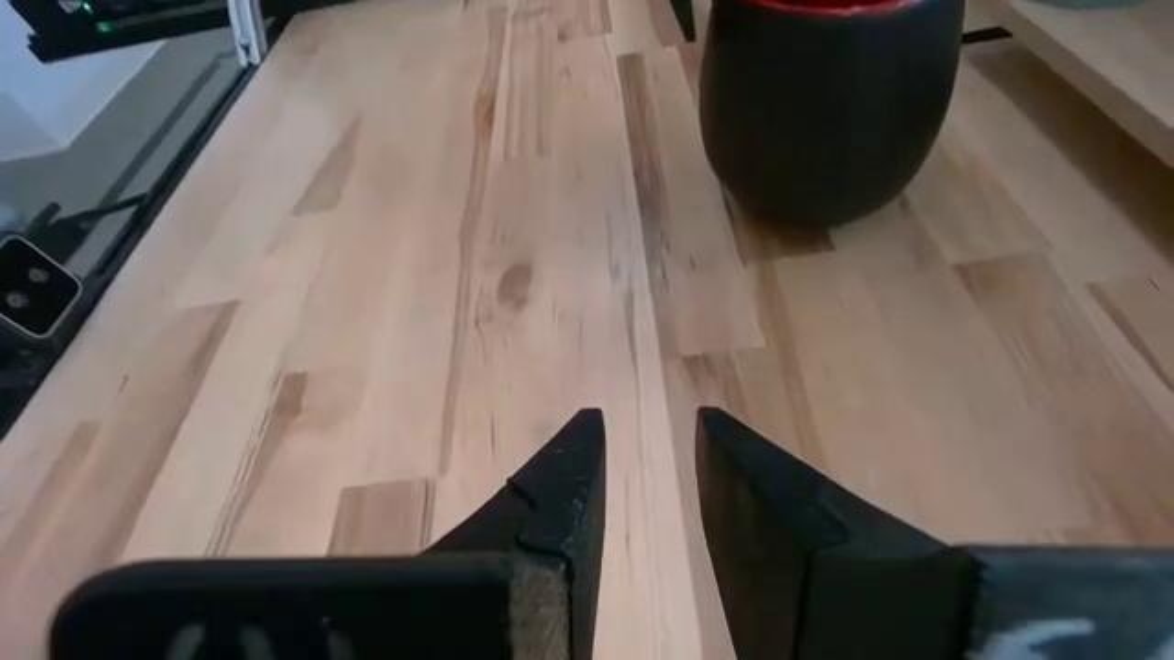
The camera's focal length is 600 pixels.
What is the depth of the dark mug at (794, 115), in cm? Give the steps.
Physical size ≈ 10.0 cm
Edges: (699, 115), (945, 115)
Size in the image = 945 - 699 = 246 px
Depth = focal length × physical size / size in the image = 600 × 10.0 / 246 = 24.4 cm
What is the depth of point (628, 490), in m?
0.218
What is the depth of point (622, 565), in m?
0.202
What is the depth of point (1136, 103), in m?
0.243
